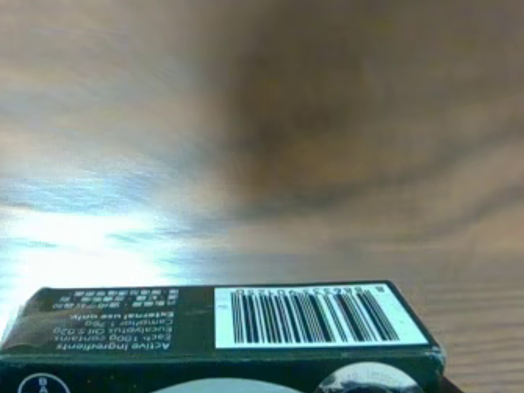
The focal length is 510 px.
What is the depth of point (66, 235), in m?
0.182
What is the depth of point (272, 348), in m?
0.071
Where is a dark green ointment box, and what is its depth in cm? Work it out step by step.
Position in the image: (182, 387)
Edges: (0, 387), (437, 385)
Apparent size = sqrt((437 - 0)^2 + (387 - 385)^2) = 437 px
Actual size: about 6.1 cm
Distance = focal length * actual size / apparent size = 510 * 6.1 / 437 = 7.1 cm
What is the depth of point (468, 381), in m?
0.191
